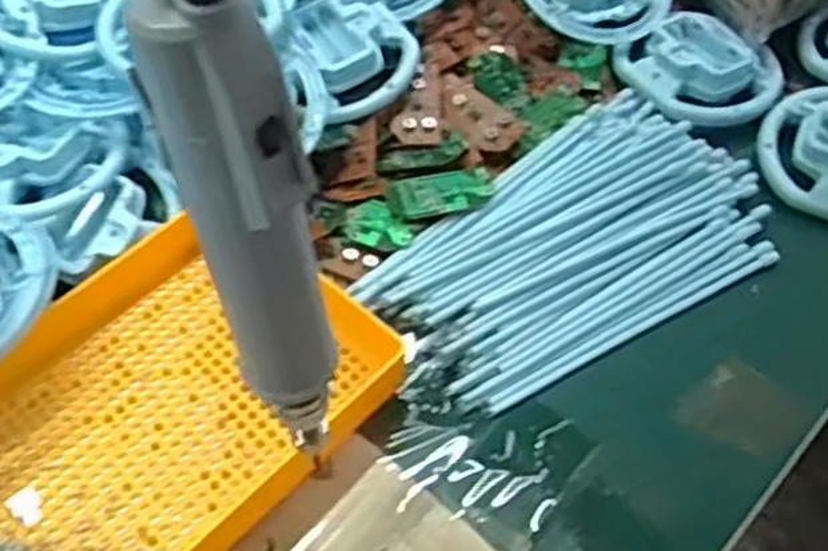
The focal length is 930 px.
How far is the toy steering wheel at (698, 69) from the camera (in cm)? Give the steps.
Edge pixels: (617, 45), (750, 121)
Real span ≈ 9.6 cm
Span in the image = √((750 − 617)² + (121 − 45)²) = 153 px
Distance = focal length × real span / span in the image = 930 × 9.6 / 153 = 58.4 cm
